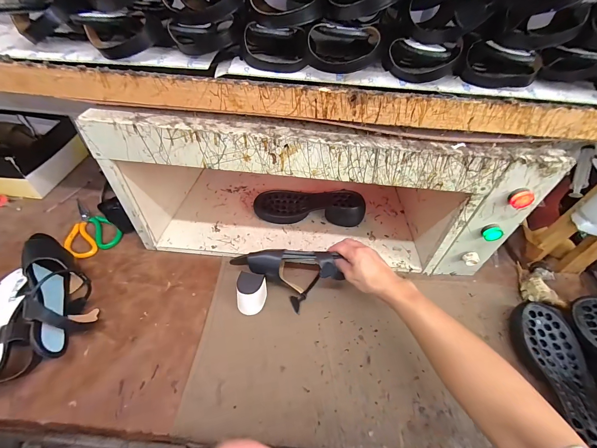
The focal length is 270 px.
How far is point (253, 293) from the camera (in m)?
0.452
